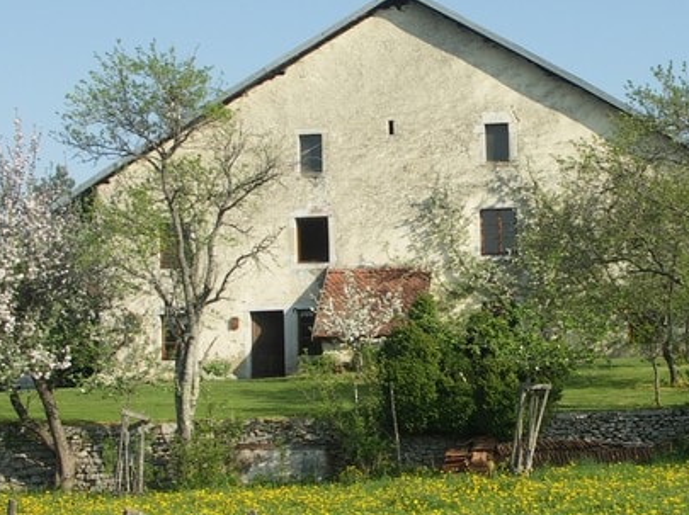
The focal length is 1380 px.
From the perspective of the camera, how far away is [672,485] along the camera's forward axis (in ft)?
76.1

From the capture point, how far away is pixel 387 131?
43897 millimetres

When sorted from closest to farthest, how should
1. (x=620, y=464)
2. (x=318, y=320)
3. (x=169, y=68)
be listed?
(x=620, y=464)
(x=169, y=68)
(x=318, y=320)

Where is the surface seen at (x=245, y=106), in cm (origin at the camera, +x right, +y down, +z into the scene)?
(-309, -477, 4403)

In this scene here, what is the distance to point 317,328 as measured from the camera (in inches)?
1619

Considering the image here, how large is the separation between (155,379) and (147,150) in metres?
5.77

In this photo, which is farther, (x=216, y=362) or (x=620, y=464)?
(x=216, y=362)

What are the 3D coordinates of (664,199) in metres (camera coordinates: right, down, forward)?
(7.64, -1.39, 32.52)

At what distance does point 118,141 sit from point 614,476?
15672 millimetres

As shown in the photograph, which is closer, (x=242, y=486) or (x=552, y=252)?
(x=242, y=486)

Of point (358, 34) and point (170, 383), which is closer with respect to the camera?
point (170, 383)

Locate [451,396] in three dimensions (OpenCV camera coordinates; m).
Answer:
(2.38, 3.10, 30.53)

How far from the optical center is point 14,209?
34.2 m

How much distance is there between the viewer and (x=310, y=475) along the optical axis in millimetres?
31062

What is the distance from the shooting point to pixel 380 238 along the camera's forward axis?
43.8 meters

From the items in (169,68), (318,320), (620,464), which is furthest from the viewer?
(318,320)

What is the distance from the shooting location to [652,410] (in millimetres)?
31743

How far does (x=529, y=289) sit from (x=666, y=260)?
5.31m

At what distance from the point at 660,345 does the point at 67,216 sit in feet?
50.4

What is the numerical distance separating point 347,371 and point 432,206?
10.2 metres

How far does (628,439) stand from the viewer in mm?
31340

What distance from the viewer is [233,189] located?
35.9m

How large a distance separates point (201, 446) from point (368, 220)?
576 inches
